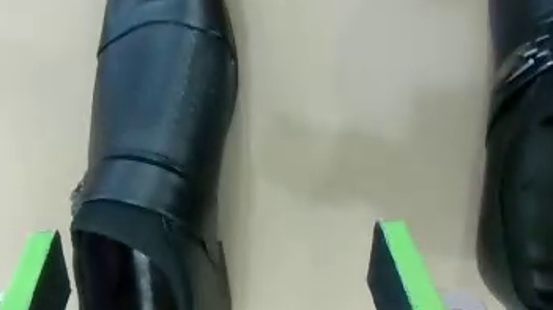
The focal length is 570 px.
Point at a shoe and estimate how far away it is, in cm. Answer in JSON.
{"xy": [148, 254], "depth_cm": 25.2}
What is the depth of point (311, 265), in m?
0.326
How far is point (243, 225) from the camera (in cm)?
33.9
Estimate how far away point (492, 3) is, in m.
0.260
